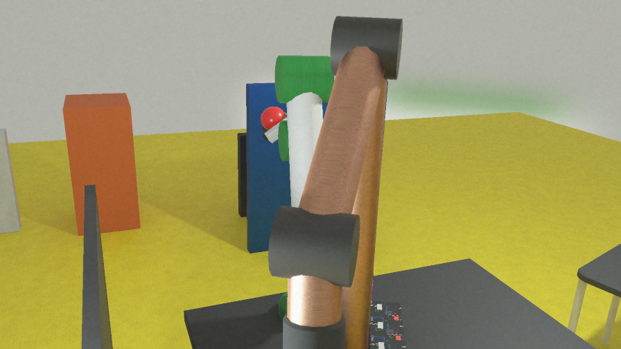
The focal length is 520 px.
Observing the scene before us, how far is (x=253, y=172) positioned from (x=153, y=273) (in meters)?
0.708

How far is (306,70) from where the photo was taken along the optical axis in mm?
1096

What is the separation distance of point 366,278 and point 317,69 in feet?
1.740

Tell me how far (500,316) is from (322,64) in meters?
0.729

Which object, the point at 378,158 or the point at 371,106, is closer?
the point at 371,106

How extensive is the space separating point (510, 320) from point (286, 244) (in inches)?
37.38

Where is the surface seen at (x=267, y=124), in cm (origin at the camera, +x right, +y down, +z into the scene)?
(-12.1, -14.2, 147.4)

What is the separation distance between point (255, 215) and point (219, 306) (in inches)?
59.96

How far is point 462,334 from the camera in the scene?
1.171 m

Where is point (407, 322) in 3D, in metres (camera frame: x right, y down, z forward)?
(0.226, 0.343, 1.209)

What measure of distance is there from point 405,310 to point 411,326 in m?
0.064

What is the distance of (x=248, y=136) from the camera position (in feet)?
8.598

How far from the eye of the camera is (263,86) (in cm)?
255.2

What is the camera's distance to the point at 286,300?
121.6cm

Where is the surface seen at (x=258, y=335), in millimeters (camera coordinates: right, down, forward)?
(-113, 354, 1143)

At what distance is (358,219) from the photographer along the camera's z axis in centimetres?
49.8

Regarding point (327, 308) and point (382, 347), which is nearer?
point (327, 308)

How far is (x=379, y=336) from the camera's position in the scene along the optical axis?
1.050 m

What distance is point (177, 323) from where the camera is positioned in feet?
7.273

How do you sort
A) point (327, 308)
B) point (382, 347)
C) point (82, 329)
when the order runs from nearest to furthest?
point (327, 308) → point (82, 329) → point (382, 347)

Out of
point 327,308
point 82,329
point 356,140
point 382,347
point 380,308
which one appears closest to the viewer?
point 327,308

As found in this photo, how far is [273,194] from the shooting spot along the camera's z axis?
276.2 centimetres
